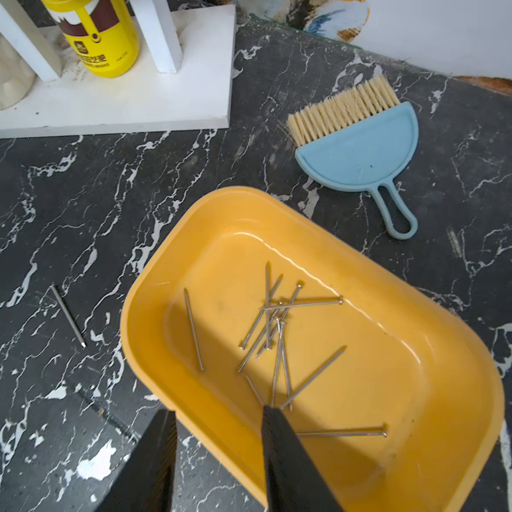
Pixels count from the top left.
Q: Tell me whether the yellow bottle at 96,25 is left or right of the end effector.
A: Left.
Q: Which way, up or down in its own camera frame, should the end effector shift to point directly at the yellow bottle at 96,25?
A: Up.
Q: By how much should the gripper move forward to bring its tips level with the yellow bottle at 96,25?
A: 294 millimetres.
